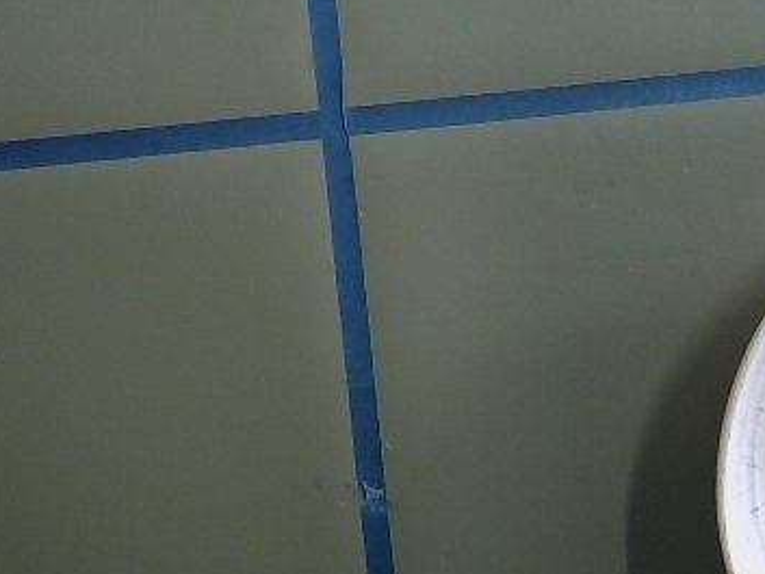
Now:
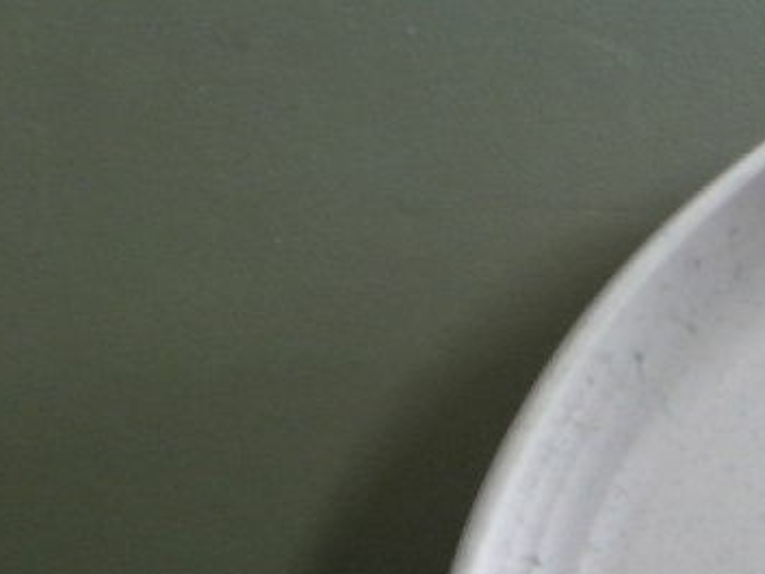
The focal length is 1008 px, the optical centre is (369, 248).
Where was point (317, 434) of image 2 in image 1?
[652, 357]
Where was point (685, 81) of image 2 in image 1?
out of view
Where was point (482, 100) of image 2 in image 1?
[721, 199]
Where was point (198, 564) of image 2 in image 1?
[601, 417]
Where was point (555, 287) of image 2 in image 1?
[761, 283]
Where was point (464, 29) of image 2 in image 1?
[711, 168]
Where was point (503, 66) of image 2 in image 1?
[730, 183]
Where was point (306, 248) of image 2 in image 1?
[643, 272]
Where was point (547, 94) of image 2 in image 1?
[752, 194]
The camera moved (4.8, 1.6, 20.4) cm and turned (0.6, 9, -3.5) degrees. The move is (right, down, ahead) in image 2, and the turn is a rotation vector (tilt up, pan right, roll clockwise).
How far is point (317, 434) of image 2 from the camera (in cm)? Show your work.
Match in image 1: (652, 357)
Lens distortion: small
Without the rotation = (652, 357) rotated by (-0.6, -9, 3.5) degrees = (480, 376)
Disparity in x = 480 - 317 = 163 px
Pixels from centre = 480 - 369 = 111 px
Depth = (focal length * move right - pixels from centre * move ahead) / disparity = (1008 * 4.8 - 111 * 20.4) / 163 = (4838.4 - 2264.4) / 163 = 2574 / 163 = 15.8 cm
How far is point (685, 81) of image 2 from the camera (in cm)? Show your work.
Match in image 1: out of view, so can't triangulate
Depth ≈ 16.9 cm
